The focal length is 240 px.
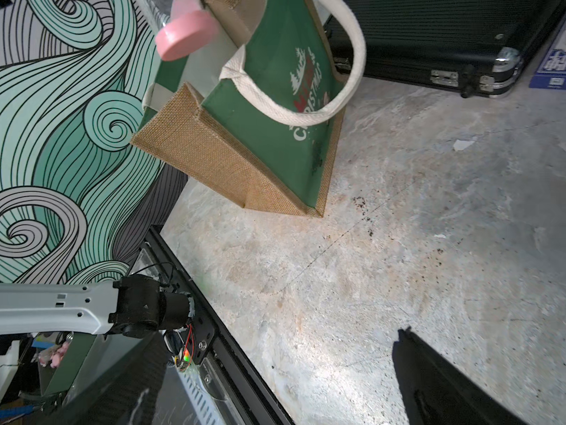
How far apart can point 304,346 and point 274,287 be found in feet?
0.305

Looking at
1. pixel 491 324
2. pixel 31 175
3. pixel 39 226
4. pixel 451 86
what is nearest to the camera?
pixel 491 324

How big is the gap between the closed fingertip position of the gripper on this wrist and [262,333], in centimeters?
31.6

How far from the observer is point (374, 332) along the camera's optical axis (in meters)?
0.299

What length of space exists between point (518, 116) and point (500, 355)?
0.246 meters

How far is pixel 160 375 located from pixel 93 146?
62.4 cm

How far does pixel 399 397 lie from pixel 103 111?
718mm

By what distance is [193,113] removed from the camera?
0.274 metres

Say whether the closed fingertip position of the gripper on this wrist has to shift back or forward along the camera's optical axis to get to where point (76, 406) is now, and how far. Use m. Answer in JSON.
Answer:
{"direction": "back", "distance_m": 0.035}

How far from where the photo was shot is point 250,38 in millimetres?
219

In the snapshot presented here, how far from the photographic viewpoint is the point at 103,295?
353mm

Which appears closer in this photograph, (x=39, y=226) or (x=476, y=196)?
(x=476, y=196)

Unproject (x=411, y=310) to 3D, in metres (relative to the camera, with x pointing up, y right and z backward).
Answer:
(-0.107, 0.149, -0.286)

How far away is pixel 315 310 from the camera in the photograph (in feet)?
1.139

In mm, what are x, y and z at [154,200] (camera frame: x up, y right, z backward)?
(31, -373, -672)

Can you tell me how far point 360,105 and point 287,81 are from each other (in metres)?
0.187

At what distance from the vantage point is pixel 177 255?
57.2 cm

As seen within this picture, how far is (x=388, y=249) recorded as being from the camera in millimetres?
320

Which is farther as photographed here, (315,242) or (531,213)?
(315,242)

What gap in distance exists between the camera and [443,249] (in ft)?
0.945

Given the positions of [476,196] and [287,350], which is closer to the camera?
[476,196]

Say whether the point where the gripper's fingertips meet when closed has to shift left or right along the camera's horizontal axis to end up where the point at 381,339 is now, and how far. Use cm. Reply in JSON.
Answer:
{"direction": "right", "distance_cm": 12.1}

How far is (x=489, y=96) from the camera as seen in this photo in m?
0.304

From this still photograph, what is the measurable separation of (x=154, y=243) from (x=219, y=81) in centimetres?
54.8

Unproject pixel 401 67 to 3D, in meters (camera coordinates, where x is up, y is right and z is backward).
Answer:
(0.193, 0.168, -0.345)

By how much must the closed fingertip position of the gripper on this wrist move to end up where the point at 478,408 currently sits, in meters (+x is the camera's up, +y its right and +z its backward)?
(0.005, 0.051, 0.035)

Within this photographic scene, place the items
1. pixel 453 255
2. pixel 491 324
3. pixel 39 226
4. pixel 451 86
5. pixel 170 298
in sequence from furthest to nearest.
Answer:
1. pixel 39 226
2. pixel 170 298
3. pixel 451 86
4. pixel 453 255
5. pixel 491 324
